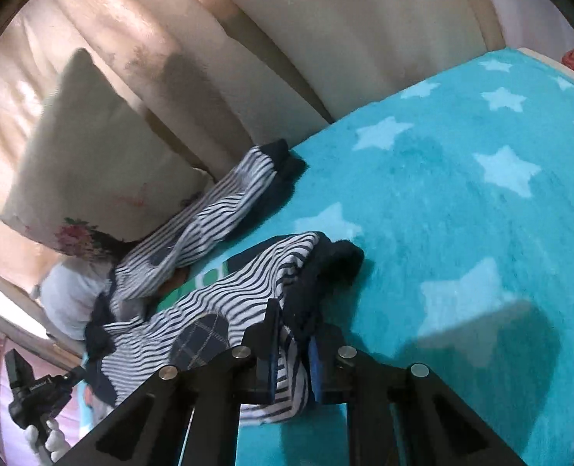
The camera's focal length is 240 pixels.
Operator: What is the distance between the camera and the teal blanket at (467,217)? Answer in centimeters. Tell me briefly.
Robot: Roughly 12.3 cm from the viewpoint.
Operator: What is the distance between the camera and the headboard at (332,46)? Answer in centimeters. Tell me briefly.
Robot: Roughly 21.7 cm from the viewpoint.
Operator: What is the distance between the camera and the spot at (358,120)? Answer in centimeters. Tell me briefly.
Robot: Roughly 24.3 cm from the viewpoint.
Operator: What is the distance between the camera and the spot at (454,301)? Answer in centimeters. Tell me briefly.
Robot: Roughly 10.4 cm from the viewpoint.
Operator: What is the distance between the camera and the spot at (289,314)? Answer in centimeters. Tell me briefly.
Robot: Roughly 10.3 cm from the viewpoint.
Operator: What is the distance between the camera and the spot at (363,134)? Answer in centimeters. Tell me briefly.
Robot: Roughly 22.5 cm from the viewpoint.
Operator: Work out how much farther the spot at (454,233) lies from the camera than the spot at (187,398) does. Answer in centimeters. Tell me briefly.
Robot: About 6.4 cm further away.
